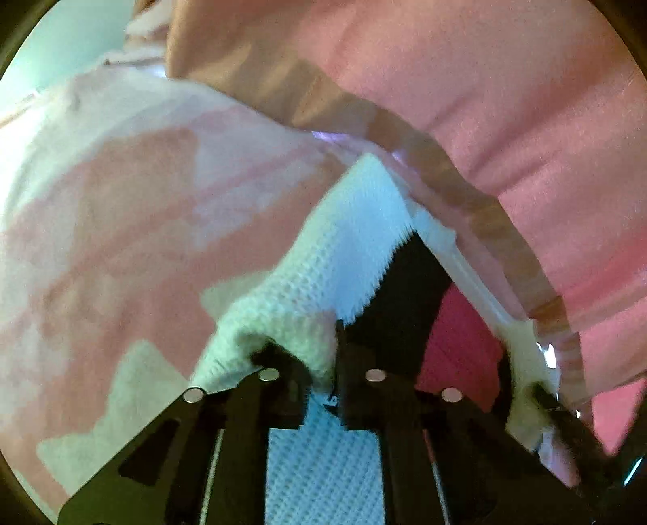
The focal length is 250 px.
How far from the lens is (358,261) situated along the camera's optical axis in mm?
158

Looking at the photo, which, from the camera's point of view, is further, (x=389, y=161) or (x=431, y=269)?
(x=389, y=161)

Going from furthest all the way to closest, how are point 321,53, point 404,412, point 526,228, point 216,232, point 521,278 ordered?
point 521,278 > point 526,228 > point 321,53 > point 216,232 > point 404,412

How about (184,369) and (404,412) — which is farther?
(184,369)

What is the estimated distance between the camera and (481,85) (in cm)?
14.8

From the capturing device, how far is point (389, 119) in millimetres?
216

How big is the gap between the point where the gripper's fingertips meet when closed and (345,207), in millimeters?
78

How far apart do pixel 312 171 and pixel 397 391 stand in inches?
7.24

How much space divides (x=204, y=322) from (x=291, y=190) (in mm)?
116

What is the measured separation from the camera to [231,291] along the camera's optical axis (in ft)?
0.399

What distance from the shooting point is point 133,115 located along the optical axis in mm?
142

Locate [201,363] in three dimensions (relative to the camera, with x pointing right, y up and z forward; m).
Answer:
(-0.052, -0.042, 0.094)

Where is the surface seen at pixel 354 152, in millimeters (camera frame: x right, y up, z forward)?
(36, 127, 257)

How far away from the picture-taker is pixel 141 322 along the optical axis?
0.091 meters

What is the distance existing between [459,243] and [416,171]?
0.103 metres

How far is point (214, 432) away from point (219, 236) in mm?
104

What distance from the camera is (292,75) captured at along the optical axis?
20.2 centimetres

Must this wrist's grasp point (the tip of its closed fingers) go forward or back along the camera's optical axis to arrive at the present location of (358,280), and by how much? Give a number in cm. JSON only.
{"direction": "forward", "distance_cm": 2.4}

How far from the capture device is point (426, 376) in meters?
0.149

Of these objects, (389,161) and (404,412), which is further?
(389,161)

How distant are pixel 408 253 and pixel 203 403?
7.38 inches

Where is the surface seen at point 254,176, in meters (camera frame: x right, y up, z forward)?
(-0.050, 0.066, 0.170)

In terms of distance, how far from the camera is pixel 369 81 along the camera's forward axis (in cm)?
19.0

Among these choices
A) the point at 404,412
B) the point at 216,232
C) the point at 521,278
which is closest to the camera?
the point at 404,412

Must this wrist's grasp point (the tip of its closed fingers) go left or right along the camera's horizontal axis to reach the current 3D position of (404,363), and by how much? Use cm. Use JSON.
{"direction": "right", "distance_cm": 5.4}

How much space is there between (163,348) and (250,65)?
0.898 ft

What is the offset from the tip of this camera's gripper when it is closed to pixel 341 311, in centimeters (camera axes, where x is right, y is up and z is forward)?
(1.1, 1.0, 0.3)
